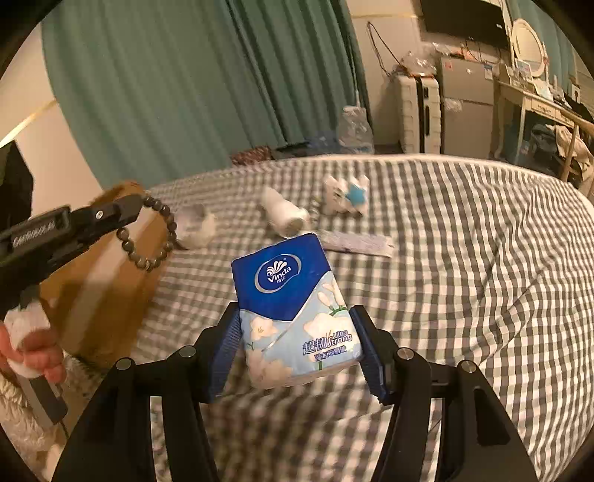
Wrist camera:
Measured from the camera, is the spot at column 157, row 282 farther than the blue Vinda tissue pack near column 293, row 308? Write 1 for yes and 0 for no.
1
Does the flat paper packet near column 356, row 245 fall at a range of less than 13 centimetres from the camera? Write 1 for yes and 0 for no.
0
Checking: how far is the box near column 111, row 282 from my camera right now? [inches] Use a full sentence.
Measured from the camera, the box near column 111, row 282 is 8.8 inches away.
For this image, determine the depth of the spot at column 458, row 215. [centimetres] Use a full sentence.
The estimated depth of the spot at column 458, row 215 from the camera is 22.9 centimetres.
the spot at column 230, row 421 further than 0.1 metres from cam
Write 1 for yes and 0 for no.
1
